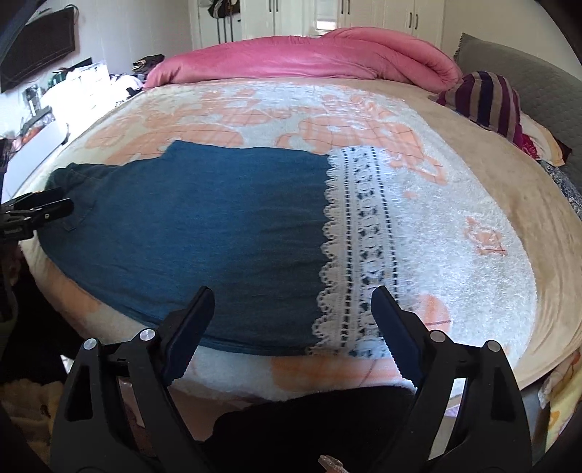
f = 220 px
The z-distance from the camera to point (374, 181) is 19.2 cm.
In this photo, of point (291, 66) and point (460, 283), the one closer to the camera is point (460, 283).
The camera depth at point (244, 60) is 69.2 cm.
Point (414, 243) lies at roughly 17.3 cm from the camera.
The distance between the lens and point (159, 109) is 49.4 cm.
In this image, the depth of point (293, 160) is roughly 23.8 cm.
